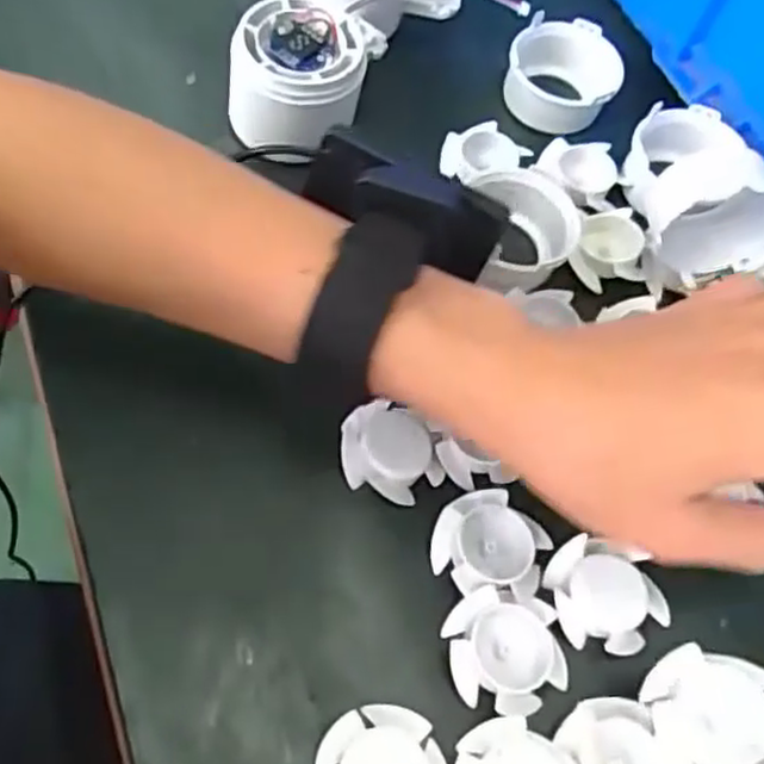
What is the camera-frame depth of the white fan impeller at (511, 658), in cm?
28.3
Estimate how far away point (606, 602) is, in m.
0.289
